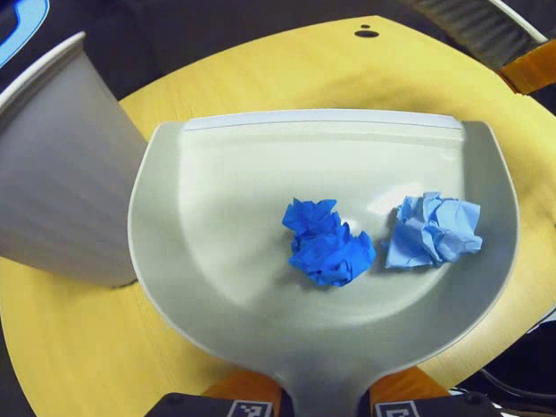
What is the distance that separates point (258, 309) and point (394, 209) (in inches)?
3.78

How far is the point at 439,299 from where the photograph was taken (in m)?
0.118

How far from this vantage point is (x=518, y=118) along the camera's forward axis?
0.986 ft

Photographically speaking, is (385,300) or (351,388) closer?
(351,388)

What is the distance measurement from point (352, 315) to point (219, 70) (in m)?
0.513

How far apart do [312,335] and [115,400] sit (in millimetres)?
298

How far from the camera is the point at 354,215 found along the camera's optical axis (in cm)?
15.1

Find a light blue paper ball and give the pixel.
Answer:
(435,229)

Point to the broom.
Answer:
(458, 3)

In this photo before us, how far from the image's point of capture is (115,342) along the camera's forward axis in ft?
0.847

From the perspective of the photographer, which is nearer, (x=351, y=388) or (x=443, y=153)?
(x=351, y=388)

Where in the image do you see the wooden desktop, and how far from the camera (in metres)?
[110, 360], 0.248 metres

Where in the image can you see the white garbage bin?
(38, 172)

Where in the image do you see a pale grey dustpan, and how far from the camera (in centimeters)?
[253, 181], 16.2 centimeters

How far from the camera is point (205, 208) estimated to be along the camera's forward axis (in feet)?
0.531

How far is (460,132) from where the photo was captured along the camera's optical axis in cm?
14.3

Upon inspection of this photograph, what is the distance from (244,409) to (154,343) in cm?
23.9

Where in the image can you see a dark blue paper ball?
(327, 243)

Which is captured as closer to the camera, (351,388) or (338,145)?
(351,388)

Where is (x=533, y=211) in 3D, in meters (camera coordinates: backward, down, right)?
(-0.234, -0.007, 0.292)

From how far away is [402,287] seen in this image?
0.433 ft

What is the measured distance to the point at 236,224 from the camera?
159 millimetres

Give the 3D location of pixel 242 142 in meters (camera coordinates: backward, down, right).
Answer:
(-0.163, -0.044, -0.022)
